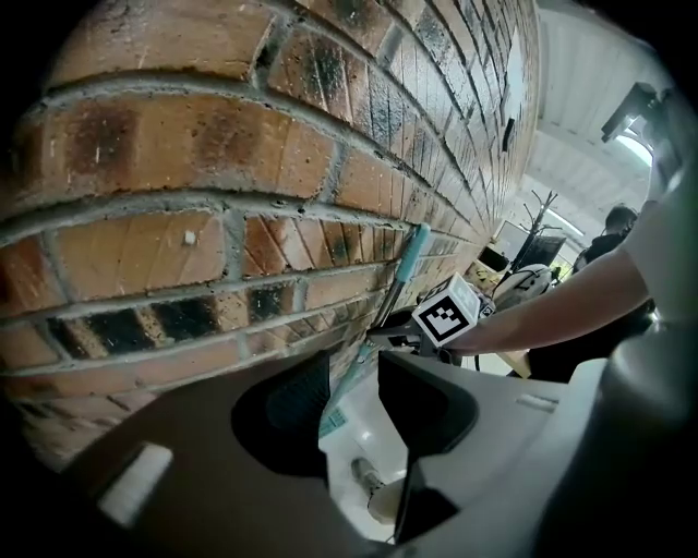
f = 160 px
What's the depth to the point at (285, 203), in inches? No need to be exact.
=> 4
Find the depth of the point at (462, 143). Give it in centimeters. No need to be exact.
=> 19
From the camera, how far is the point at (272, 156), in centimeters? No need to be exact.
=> 8
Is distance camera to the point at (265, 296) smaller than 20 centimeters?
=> yes
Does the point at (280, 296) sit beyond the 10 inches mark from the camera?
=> no
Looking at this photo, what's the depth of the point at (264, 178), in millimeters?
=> 83
